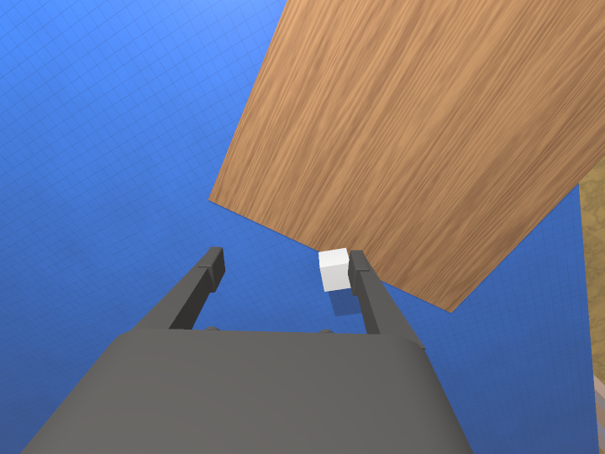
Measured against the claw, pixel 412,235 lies right.
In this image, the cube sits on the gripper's right.
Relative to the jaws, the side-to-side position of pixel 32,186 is 255mm left.
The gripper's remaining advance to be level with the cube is 94mm.
